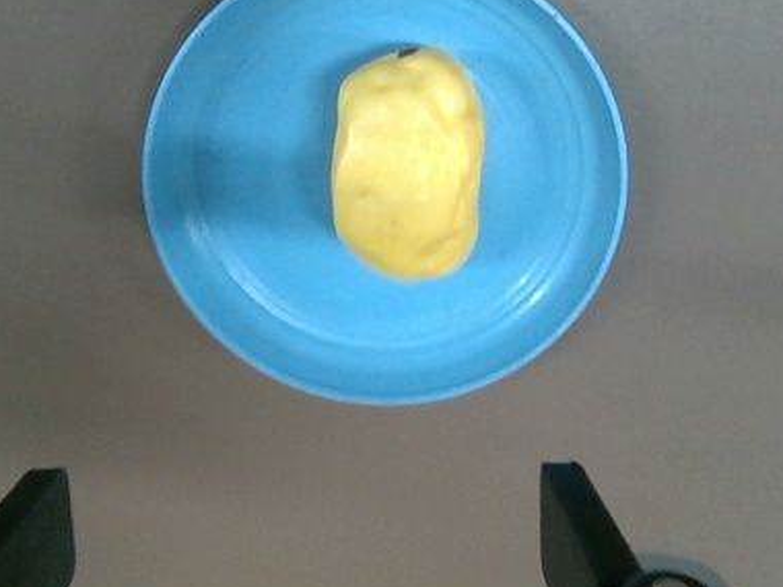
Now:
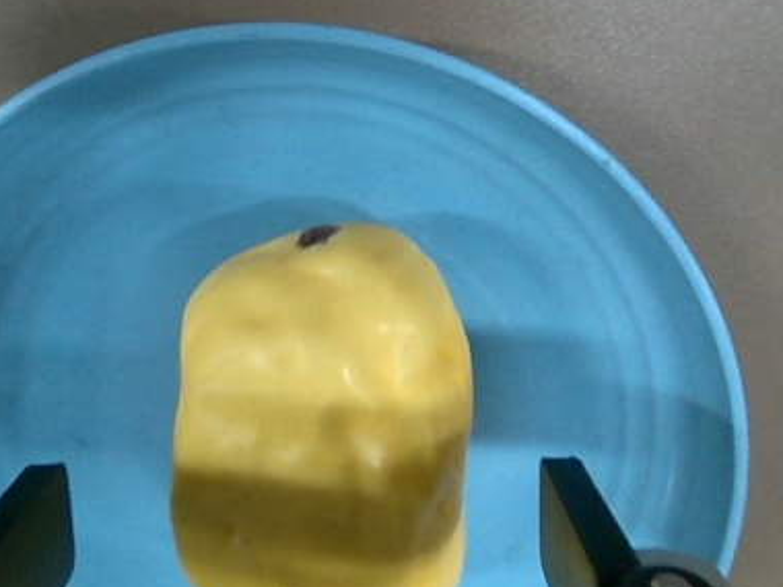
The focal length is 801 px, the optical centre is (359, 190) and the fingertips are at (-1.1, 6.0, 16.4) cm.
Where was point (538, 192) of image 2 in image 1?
[522, 37]
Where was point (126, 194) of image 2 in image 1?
[296, 37]
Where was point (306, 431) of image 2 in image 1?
[406, 142]
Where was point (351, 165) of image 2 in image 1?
[420, 23]
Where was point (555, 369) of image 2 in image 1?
[528, 137]
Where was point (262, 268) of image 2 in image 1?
[382, 66]
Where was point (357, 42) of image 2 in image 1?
out of view
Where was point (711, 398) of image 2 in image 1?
[610, 149]
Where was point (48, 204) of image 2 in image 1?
[254, 43]
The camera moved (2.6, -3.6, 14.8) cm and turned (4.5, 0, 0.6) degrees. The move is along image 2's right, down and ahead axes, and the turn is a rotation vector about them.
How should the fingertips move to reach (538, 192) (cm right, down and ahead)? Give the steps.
Same point in image 1: (522, 37)
Lens distortion: small
With the camera's turn undone = (522, 37) rotated by (-4.5, 0, -0.6) degrees = (519, 100)
Parallax in y = 100 - 192 = -92 px
Pixels from centre = 100 - 190 = -90 px
Depth = (focal length × move down - pixels from centre × move ahead) / parallax = (801 × (-3.6) - (-90) × 14.8) / (-92) = (-2883.6 - (-1332)) / (-92) = -1551.6 / (-92) = 16.9 cm
Right of the camera = (x - centre x) × depth / focal length = (538 - 359) × 16.9 / 801 = 3.8 cm
Down from the camera = (y - centre y) × depth / focal length = (192 - 190) × 16.9 / 801 = 0.0 cm
From the fingertips = (right, down, depth) - fingertips = (3.8, 0.0, 16.9) - (-1.1, 6.0, 16.4) = (4.9, -6.0, 0.5) cm
Between the fingers? no
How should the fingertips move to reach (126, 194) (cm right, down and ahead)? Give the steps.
Same point in image 1: (296, 37)
Lens distortion: small
With the camera's turn undone = (296, 37) rotated by (-4.5, 0, -0.6) degrees = (295, 102)
Parallax in x = 295 - 126 = 169 px
Pixels from centre = 295 - 359 = -64 px
Depth = (focal length × move right - pixels from centre × move ahead) / parallax = (801 × 2.6 - (-64) × 14.8) / 169 = (2082.6 - (-947.2)) / 169 = 3029.8 / 169 = 17.9 cm
Right of the camera = (x - centre x) × depth / focal length = (126 - 359) × 17.9 / 801 = -5.2 cm
Down from the camera = (y - centre y) × depth / focal length = (194 - 190) × 17.9 / 801 = 0.1 cm
From the fingertips = (right, down, depth) - fingertips = (-5.2, 0.1, 17.9) - (-1.1, 6.0, 16.4) = (-4.1, -5.9, 1.5) cm
Between the fingers? no
